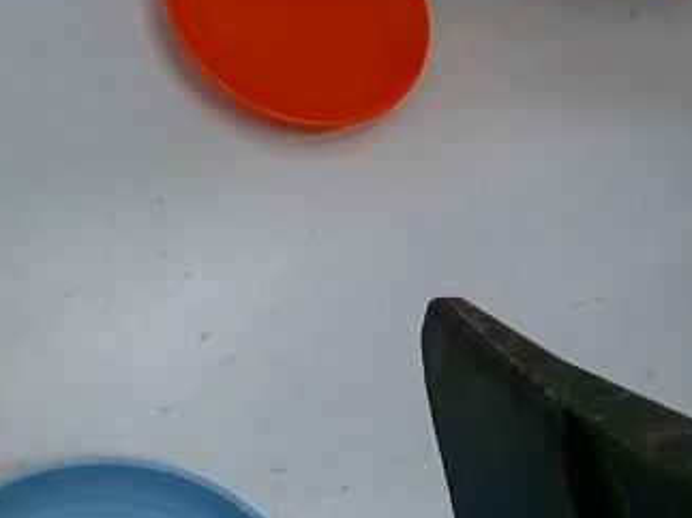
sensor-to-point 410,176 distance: 18.0 inches
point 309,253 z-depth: 16.4 inches
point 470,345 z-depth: 5.0 inches
